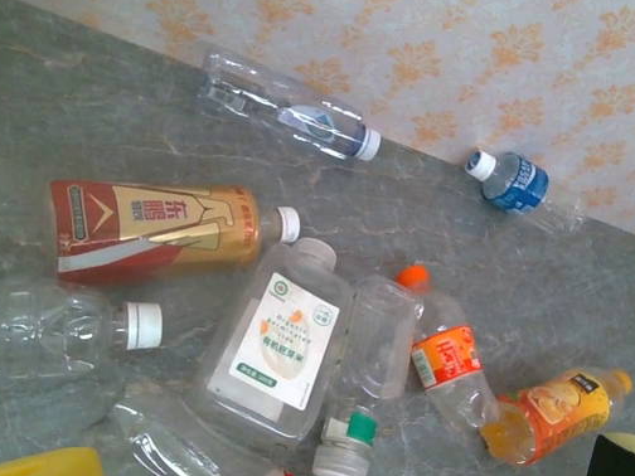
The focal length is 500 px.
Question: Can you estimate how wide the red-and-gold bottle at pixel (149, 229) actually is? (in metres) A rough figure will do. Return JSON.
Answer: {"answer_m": 0.06}

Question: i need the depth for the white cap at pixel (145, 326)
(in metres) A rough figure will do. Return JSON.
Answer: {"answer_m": 0.32}

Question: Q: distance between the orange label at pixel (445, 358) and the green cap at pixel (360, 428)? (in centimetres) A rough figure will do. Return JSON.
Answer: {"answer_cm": 11}

